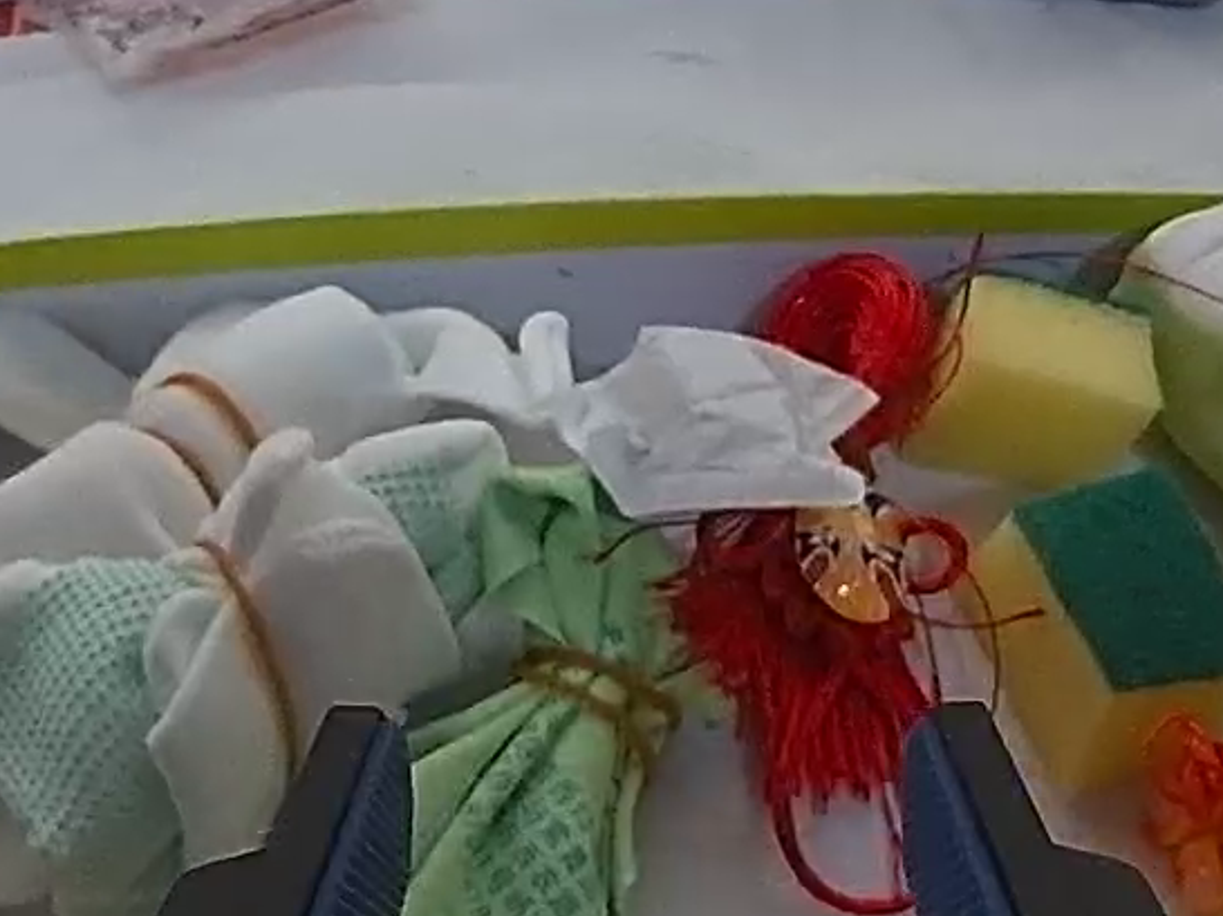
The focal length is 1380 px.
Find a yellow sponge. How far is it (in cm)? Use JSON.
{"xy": [1044, 404], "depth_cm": 21.1}
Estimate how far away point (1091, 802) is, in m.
0.187
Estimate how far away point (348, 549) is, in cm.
16.0
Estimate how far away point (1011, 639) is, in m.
0.198
